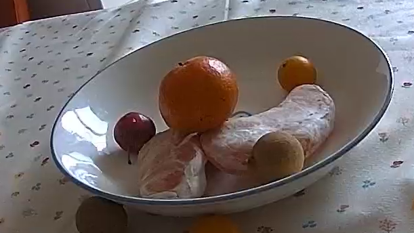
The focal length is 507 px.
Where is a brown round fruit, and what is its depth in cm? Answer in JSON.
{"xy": [277, 156], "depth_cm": 22.7}
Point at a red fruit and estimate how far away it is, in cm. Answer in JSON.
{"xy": [133, 131], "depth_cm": 30.9}
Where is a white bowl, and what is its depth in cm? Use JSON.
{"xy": [361, 57], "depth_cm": 29.8}
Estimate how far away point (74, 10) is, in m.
1.191
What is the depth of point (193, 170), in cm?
24.8
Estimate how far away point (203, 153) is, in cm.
25.9
